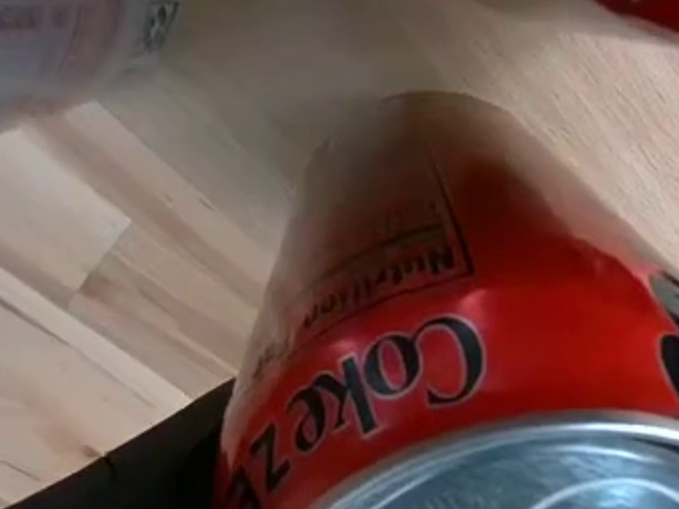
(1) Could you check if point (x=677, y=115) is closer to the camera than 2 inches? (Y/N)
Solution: N
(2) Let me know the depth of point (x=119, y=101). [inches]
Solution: about 8.2 inches
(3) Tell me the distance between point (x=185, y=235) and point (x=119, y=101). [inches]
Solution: about 1.8 inches
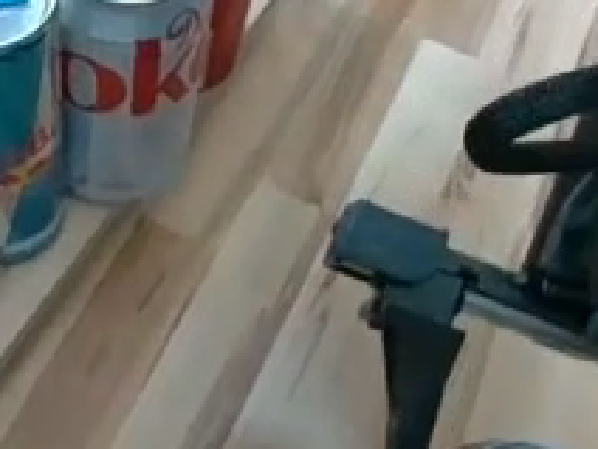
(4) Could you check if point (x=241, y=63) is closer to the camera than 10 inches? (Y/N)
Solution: N
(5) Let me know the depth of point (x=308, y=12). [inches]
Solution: about 21.8 inches
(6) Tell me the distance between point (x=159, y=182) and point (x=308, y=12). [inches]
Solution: about 7.7 inches
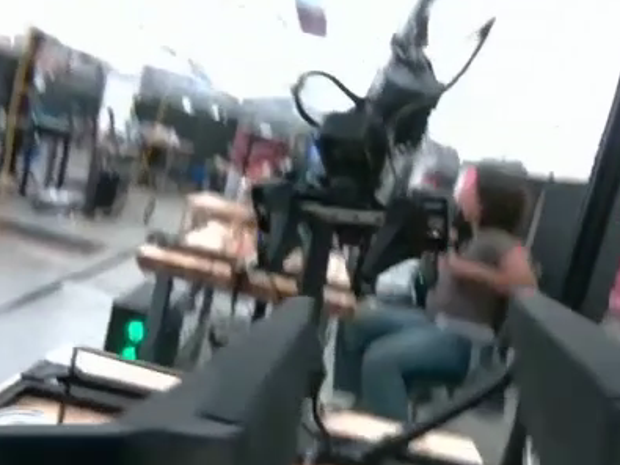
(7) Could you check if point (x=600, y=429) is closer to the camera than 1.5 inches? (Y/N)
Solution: N
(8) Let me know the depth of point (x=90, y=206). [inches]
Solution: about 217.4 inches
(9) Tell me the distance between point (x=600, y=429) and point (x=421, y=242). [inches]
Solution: about 14.8 inches
